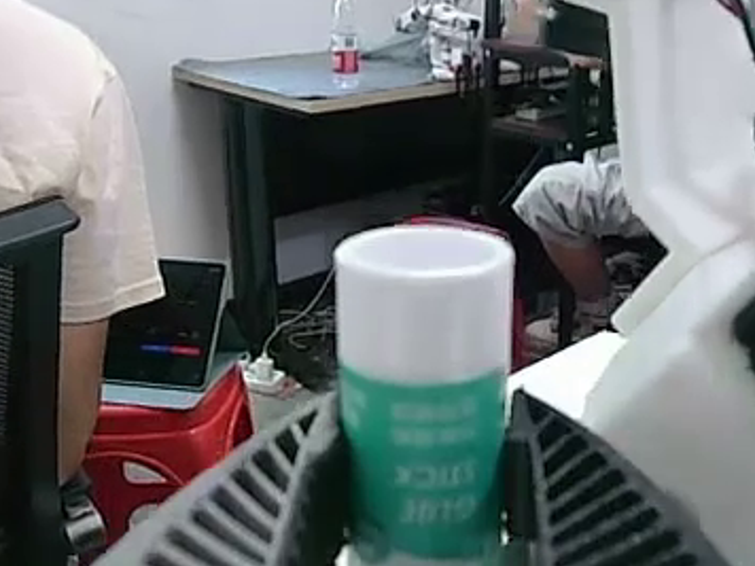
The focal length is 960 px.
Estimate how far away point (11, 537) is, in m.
0.65
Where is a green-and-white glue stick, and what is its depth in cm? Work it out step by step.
Pixel: (425, 488)
Edges: (351, 481), (499, 483)
Apparent span = sqrt((499 - 351)**2 + (483 - 481)**2) = 148 px
Actual span ~ 1.7 cm
Distance from the camera = focal length * actual span / apparent span = 960 * 1.7 / 148 = 11.0 cm
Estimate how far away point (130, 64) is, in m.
2.22
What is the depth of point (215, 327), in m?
1.31
